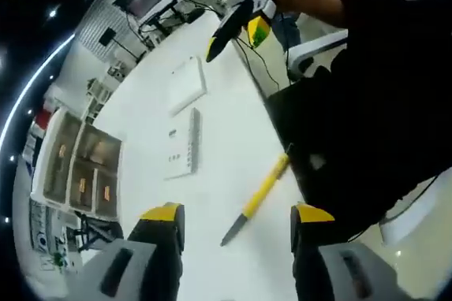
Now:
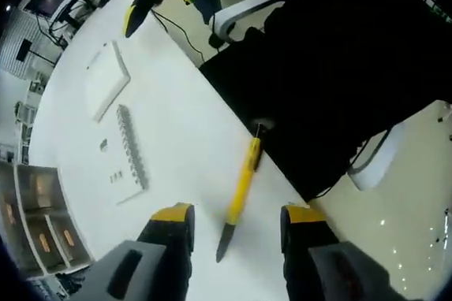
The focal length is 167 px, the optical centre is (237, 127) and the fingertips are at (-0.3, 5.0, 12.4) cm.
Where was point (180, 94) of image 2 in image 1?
[242, 112]
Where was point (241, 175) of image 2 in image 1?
[265, 180]
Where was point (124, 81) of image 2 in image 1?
[201, 92]
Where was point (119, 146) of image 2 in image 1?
[184, 137]
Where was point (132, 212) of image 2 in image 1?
[174, 188]
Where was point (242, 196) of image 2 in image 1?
[261, 195]
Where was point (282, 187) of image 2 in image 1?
[295, 196]
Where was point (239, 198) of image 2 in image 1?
[258, 197]
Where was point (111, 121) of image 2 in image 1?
[184, 118]
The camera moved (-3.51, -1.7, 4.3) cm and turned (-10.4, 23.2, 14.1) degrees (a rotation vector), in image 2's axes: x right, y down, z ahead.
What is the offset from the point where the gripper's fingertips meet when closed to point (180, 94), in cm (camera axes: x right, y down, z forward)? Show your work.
Match in image 1: (242, 112)
Lens distortion: too large to triangulate
Depth: about 16.9 cm
Right of the camera: about -6.2 cm
Down from the camera: about -3.6 cm
From the fingertips = (right, down, depth) - fingertips = (-6.2, -3.6, 16.9) - (-0.3, 5.0, 12.4) = (-5.9, -8.6, 4.5) cm
Would closing now pinch that exact spot? no
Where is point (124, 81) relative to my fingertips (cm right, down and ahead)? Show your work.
Match in image 1: (201, 92)
Lens distortion: too large to triangulate
Depth: about 18.5 cm
Right of the camera: about -15.7 cm
Down from the camera: about -6.4 cm
From the fingertips = (right, down, depth) - fingertips = (-15.7, -6.4, 18.5) - (-0.3, 5.0, 12.4) = (-15.4, -11.4, 6.1) cm
Would closing now pinch that exact spot? no
